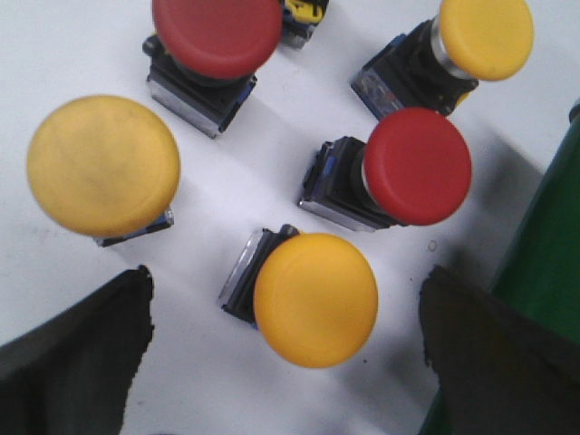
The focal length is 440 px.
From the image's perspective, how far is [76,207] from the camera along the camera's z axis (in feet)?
0.376

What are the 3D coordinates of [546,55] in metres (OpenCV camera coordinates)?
(0.149, -0.083, 0.261)

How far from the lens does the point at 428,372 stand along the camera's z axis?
0.218m

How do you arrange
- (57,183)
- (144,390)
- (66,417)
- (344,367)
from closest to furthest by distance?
(66,417) < (57,183) < (144,390) < (344,367)

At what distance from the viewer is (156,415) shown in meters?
0.183

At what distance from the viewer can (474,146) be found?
0.789ft

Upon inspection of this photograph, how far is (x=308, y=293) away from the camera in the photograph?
0.426 ft

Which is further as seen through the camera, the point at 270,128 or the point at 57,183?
the point at 270,128

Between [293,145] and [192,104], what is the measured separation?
0.056 m

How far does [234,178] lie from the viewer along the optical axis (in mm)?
202

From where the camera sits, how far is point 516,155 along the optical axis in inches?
9.72

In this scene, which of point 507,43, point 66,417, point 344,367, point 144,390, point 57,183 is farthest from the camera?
point 344,367

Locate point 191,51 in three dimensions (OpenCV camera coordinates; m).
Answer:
(-0.028, -0.042, 0.127)

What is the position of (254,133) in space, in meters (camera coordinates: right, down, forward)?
(-0.017, -0.030, 0.207)

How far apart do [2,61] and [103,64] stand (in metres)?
0.038

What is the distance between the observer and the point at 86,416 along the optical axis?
87 millimetres

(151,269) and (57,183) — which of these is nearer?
(57,183)

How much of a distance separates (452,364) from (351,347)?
0.033 metres

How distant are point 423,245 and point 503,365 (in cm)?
14.3

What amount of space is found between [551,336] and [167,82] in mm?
144

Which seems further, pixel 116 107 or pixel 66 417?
pixel 116 107

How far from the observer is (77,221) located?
0.376 feet

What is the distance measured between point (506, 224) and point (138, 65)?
0.659 feet
